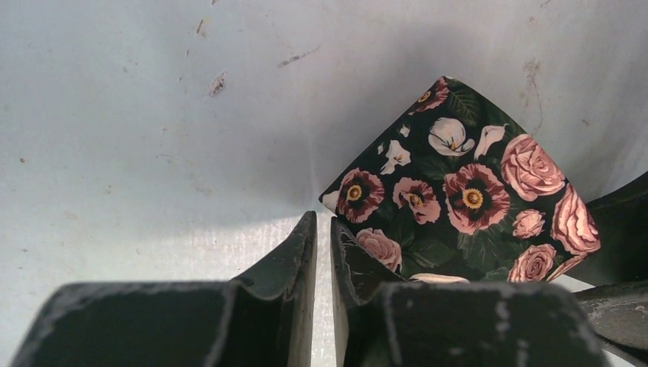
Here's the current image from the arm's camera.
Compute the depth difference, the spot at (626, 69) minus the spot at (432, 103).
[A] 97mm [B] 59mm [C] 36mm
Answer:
[B] 59mm
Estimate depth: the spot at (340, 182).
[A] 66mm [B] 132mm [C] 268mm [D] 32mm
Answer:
[B] 132mm
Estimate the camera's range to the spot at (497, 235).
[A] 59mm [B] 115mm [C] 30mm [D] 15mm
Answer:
[B] 115mm
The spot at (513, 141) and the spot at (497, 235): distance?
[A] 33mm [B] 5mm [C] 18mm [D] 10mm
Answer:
[A] 33mm
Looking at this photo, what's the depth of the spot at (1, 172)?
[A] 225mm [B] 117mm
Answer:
[B] 117mm
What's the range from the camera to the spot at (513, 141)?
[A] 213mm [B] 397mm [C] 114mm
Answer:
[C] 114mm
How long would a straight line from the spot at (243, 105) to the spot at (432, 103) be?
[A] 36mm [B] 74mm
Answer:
[B] 74mm
